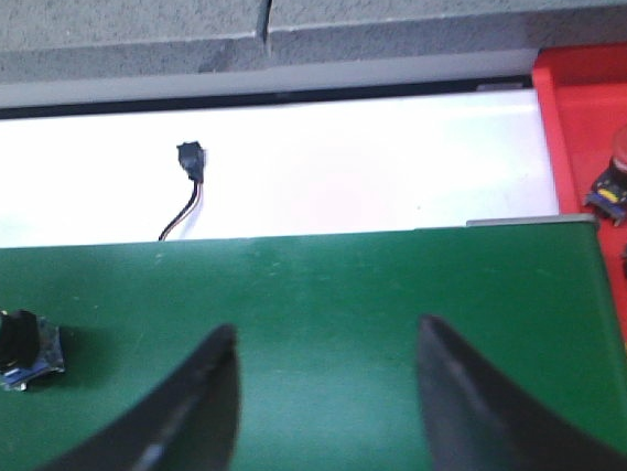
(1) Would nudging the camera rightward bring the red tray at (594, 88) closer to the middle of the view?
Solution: Yes
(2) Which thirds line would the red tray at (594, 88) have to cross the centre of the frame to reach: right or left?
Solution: Left
